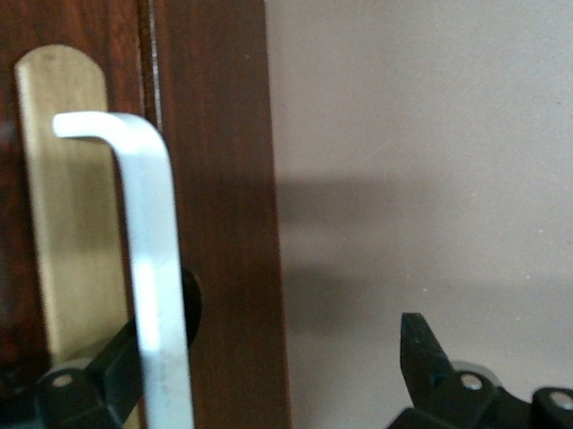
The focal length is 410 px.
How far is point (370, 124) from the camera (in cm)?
24.5
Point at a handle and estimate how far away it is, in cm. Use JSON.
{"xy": [137, 144], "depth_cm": 11.6}
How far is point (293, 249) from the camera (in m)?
0.274
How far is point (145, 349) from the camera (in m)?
0.122
